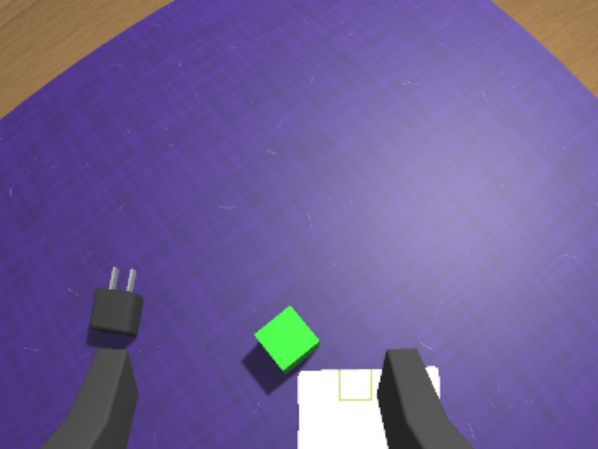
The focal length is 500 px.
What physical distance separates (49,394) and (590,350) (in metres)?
0.365

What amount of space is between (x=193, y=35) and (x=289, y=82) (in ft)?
0.321

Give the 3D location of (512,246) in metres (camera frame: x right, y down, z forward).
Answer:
(0.143, 0.012, 0.311)

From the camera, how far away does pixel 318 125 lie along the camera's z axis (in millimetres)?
350

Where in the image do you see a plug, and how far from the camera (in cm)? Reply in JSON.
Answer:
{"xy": [117, 308], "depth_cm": 28.6}

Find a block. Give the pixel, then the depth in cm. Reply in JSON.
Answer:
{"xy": [288, 340], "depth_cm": 27.0}

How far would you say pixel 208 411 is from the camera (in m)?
0.282

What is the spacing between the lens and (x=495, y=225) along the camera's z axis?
0.317 metres

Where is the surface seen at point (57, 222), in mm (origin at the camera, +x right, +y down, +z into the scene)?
(-177, -5, 333)

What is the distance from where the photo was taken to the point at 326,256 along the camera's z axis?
0.314m

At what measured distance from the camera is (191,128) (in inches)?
13.95

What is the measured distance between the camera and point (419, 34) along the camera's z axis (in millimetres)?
378

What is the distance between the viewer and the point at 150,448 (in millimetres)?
274

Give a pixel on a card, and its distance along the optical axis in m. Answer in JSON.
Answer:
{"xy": [343, 414], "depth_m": 0.278}

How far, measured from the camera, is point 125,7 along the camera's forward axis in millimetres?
1495
